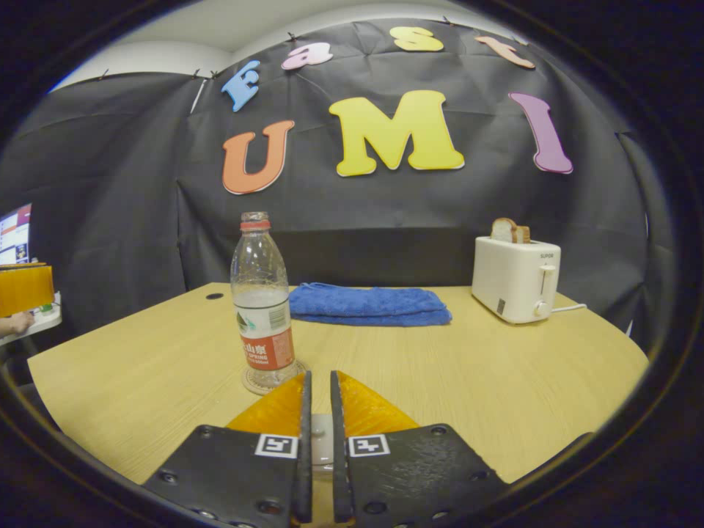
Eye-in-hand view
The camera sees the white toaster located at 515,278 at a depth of 13.8 inches.
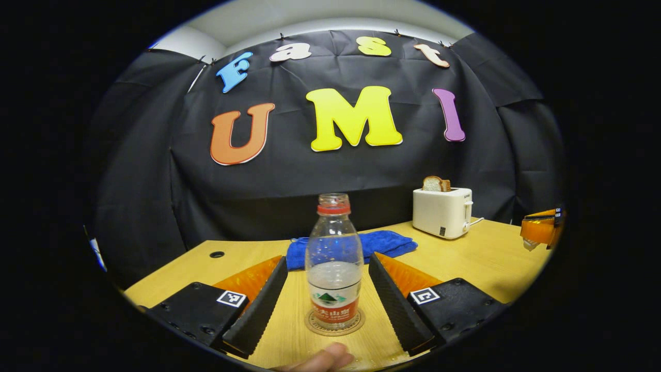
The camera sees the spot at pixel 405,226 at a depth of 21.5 inches.
